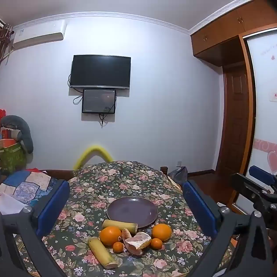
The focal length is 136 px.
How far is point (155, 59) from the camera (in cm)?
161.4
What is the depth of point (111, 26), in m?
1.39
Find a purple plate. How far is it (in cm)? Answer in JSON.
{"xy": [132, 212], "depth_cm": 49.0}
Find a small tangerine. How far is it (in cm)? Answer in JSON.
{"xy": [117, 247], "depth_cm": 28.6}
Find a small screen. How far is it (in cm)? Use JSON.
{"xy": [99, 101], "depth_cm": 152.0}
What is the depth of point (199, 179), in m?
2.04
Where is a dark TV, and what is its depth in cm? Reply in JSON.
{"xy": [101, 71], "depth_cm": 146.2}
